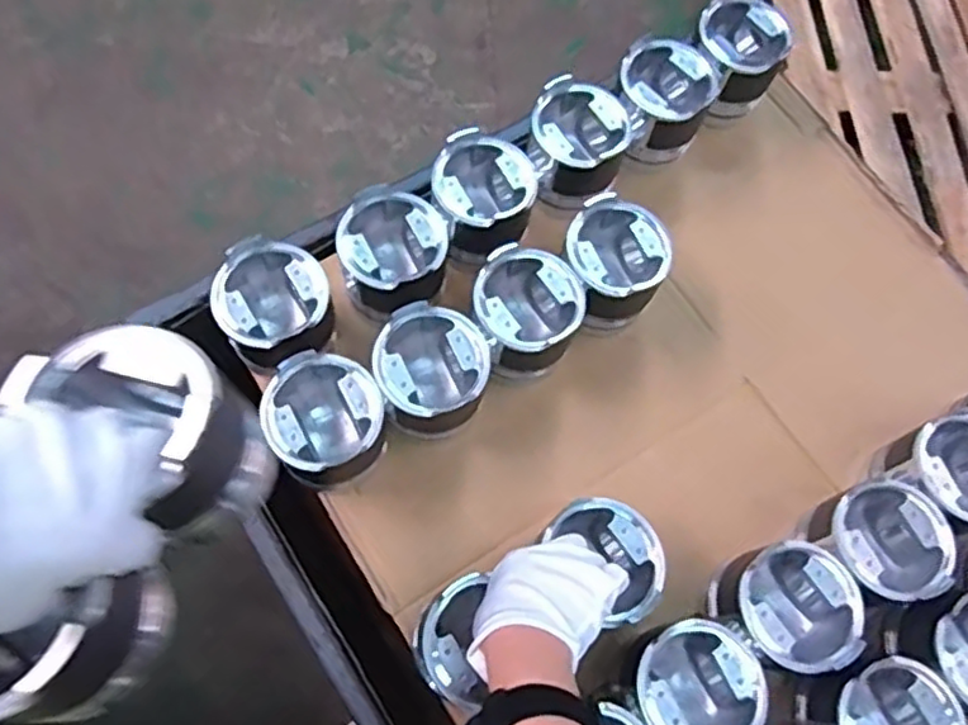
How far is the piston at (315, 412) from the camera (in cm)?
65.3
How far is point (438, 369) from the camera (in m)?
0.638
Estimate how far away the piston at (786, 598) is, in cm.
61.8
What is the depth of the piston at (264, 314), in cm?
68.1
